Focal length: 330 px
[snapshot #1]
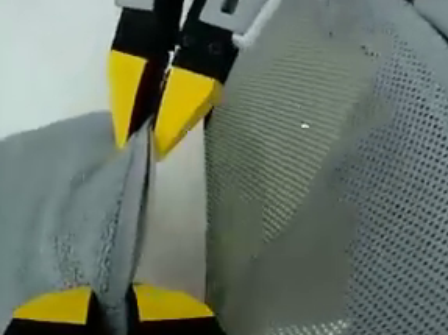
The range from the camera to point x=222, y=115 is 27 centimetres.
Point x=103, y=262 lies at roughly 12 centimetres from the camera.
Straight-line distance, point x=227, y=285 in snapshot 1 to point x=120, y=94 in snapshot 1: 14 centimetres.
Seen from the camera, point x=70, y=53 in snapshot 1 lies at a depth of 30 centimetres.
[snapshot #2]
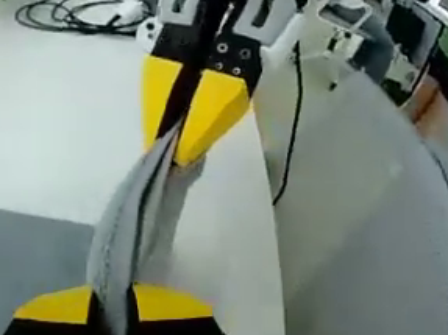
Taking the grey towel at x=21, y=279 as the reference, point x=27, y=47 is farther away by 22 centimetres.
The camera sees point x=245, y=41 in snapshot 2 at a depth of 15 centimetres.
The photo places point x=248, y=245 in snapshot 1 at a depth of 21 centimetres.
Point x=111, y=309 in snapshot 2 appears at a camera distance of 10 centimetres.
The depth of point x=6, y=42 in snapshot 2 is 46 centimetres.
